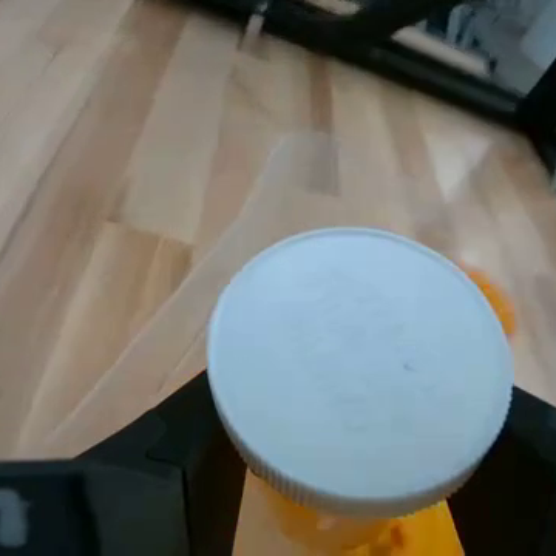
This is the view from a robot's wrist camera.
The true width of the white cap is 44 millimetres.
